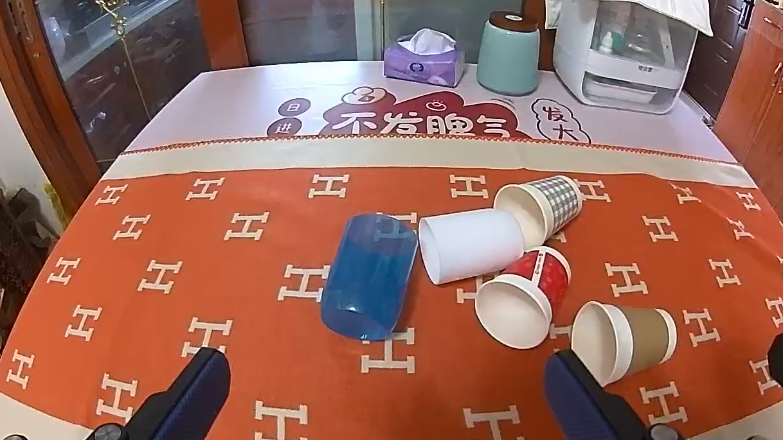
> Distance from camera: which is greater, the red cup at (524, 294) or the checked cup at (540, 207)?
Looking at the red cup at (524, 294) and the checked cup at (540, 207), the one further back is the checked cup.
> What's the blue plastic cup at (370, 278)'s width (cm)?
In reality, the blue plastic cup at (370, 278) is 7.1 cm wide.
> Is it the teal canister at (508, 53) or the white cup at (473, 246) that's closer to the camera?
Looking at the teal canister at (508, 53) and the white cup at (473, 246), what sits nearer the lens is the white cup.
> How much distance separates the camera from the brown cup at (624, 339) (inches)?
Measured from the camera, the brown cup at (624, 339) is 10.7 in away.
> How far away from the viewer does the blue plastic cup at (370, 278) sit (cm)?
From the viewpoint of this photo, the blue plastic cup at (370, 278) is 33.9 cm away.
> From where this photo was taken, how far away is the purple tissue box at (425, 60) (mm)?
From the lens, the purple tissue box at (425, 60) is about 674 mm away.
